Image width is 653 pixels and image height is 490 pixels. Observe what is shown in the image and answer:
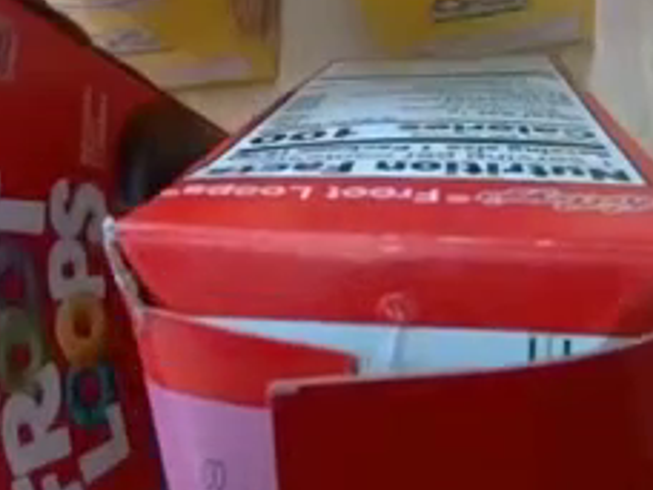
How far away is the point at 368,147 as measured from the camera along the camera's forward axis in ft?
0.26

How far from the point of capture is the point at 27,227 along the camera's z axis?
0.337ft

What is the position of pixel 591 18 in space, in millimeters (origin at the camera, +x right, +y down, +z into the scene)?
(53, -45, 190)

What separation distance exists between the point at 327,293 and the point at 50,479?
0.200 ft

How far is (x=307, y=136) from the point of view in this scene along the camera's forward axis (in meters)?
0.08

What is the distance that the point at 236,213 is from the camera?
6.2 centimetres

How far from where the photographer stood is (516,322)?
5.4 cm

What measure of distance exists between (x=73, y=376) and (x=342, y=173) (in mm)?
54

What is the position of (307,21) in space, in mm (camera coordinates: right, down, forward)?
(-4, -49, 214)

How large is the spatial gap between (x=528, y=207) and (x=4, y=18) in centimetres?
6.6

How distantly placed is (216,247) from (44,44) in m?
0.06

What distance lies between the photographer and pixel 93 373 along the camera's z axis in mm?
113

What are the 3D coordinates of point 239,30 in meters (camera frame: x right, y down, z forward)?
(-0.017, -0.043, 0.192)

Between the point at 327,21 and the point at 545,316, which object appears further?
the point at 327,21

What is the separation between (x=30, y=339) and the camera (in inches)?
3.99

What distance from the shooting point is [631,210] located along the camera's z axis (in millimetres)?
61

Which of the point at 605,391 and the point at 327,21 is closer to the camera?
the point at 605,391

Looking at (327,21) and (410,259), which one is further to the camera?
(327,21)

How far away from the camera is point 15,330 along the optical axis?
0.10m
